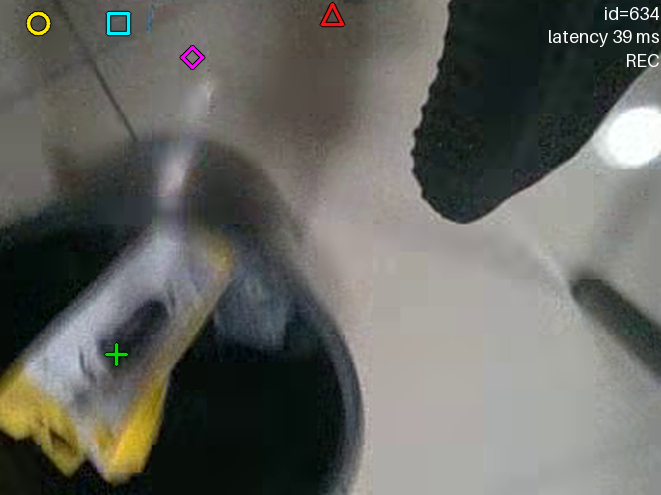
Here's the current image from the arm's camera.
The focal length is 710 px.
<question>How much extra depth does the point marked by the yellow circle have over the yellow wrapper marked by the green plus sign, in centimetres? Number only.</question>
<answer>8.6</answer>
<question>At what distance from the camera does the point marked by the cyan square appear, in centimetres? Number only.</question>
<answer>53.3</answer>
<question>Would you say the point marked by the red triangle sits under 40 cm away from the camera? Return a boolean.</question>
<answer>False</answer>
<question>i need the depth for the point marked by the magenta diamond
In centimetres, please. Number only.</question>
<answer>55.0</answer>
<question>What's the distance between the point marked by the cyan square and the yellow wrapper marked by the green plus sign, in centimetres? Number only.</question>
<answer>26.3</answer>
